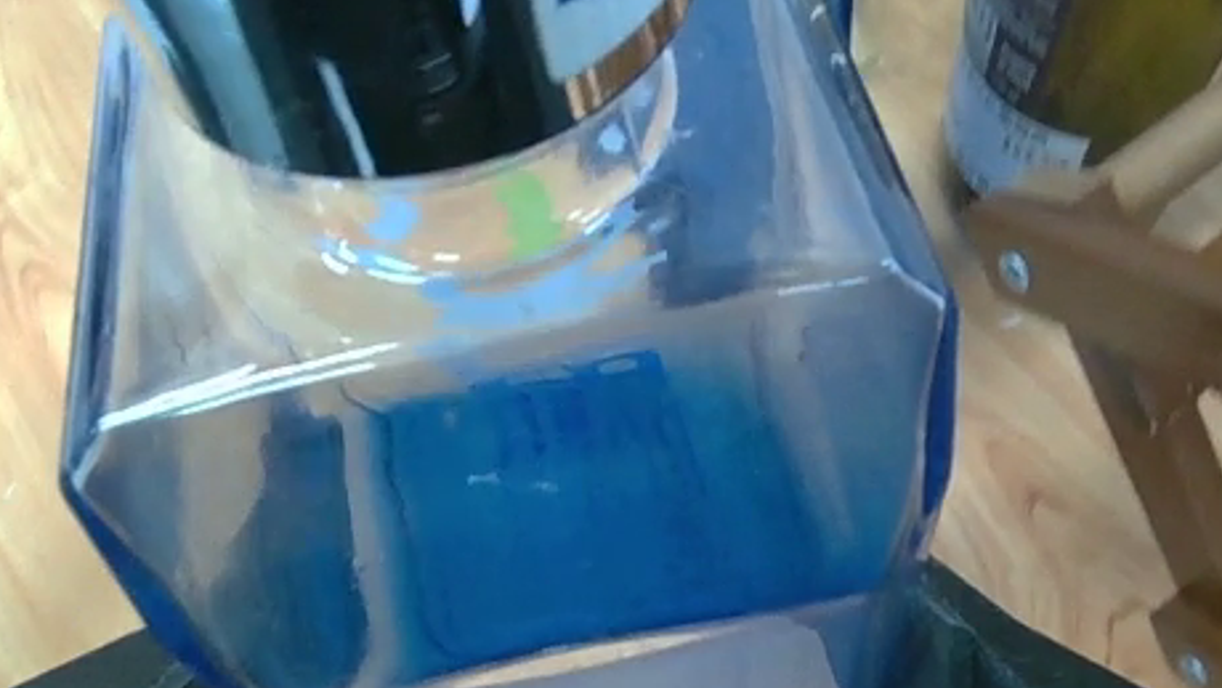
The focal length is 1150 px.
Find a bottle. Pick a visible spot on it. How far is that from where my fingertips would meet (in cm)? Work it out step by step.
Where the fingertips would meet: at (610, 558), depth ≈ 14.9 cm
Bottle: at (514, 381), depth ≈ 7.2 cm
Forward = object depth - fingertip depth = 7.2 - 14.9 = -7.7 cm
Right of the fingertips ≈ -0.3 cm
Down from the fingertips ≈ -2.1 cm
Distance = √(forward² + right² + down²) = √((-7.7)² + (-0.3)² + (-2.1)²) = 8.0 cm
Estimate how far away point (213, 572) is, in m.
0.08
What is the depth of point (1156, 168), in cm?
19.1
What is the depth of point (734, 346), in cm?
7.3
